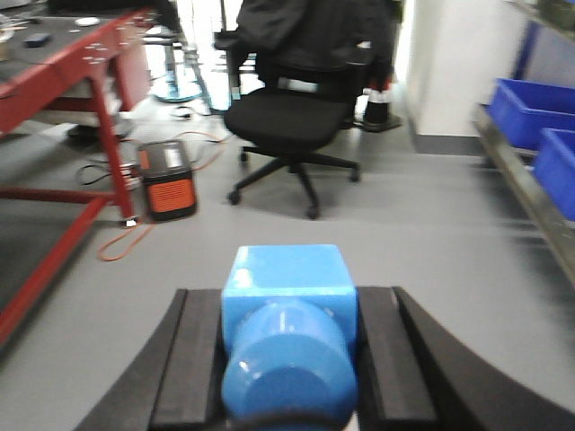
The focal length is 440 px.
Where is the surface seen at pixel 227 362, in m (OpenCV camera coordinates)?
(-0.012, 0.035, 0.096)

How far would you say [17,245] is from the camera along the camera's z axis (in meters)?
1.77

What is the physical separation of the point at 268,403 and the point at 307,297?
0.090 feet

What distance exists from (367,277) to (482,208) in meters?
0.69

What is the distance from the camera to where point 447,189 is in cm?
206.4

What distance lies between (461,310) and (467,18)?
1.27 meters

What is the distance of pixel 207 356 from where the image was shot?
0.286ft

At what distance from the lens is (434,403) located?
0.246 feet

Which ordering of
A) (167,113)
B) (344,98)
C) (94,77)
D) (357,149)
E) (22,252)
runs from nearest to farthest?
(94,77) → (22,252) → (344,98) → (357,149) → (167,113)

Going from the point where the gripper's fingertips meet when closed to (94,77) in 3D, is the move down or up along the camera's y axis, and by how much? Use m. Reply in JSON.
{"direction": "up", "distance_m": 0.448}

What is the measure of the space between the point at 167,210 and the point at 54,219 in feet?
1.60

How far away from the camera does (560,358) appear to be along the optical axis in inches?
52.10

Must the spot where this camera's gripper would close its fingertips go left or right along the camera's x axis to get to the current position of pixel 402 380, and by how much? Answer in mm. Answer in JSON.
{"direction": "right", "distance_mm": 21}

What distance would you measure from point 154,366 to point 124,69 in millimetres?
1862

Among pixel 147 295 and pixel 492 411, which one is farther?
pixel 147 295

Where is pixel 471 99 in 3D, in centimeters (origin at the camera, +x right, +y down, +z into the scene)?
(89.5, -49.2, 214.7)

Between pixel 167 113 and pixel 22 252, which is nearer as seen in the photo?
pixel 22 252

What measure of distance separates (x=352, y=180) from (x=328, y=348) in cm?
208.7

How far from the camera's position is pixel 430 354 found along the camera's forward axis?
0.08 m

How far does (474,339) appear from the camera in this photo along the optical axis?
4.536 ft

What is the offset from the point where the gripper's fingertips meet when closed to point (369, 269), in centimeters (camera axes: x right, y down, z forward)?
(31.3, 22.3, 152.0)

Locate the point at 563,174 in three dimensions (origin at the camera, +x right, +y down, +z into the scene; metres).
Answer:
(0.835, -0.080, 1.340)

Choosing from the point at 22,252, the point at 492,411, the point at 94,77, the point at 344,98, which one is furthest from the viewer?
the point at 344,98

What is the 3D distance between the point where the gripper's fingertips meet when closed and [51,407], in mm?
1383

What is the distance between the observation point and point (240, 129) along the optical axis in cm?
175.5

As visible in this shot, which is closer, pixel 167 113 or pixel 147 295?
pixel 147 295

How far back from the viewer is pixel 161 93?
2.97 metres
